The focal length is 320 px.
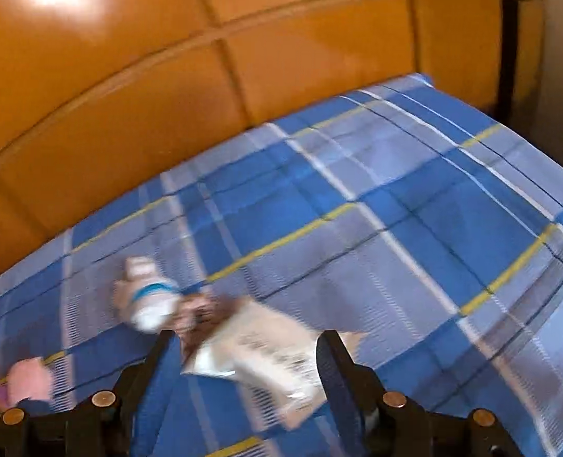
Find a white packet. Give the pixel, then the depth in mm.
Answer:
(266, 356), 187 mm

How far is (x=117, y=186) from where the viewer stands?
1.399 ft

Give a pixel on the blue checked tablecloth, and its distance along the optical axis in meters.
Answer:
[437,220], 0.273 meters

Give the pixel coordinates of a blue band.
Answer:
[158,288]

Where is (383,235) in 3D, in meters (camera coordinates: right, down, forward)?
(0.091, 0.005, 0.277)

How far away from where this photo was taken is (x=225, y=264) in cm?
29.1

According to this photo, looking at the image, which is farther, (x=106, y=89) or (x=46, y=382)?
(x=106, y=89)

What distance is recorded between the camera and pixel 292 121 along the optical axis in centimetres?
43.9

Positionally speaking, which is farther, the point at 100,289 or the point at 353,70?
the point at 353,70

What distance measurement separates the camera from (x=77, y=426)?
54 millimetres

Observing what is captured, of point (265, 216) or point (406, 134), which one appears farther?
point (406, 134)

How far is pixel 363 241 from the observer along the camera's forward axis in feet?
0.909

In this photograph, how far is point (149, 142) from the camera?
1.350 ft

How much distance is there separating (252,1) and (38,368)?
499 millimetres

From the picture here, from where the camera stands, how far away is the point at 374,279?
25.0 cm

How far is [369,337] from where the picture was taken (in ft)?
0.713

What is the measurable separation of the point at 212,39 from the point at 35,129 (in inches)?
10.35

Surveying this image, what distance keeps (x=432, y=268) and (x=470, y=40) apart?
617mm

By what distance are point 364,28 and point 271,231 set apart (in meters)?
0.387

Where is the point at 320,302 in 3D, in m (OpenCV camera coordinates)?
(0.031, 0.057, 0.246)

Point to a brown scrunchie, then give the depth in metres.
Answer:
(203, 310), 0.236 metres
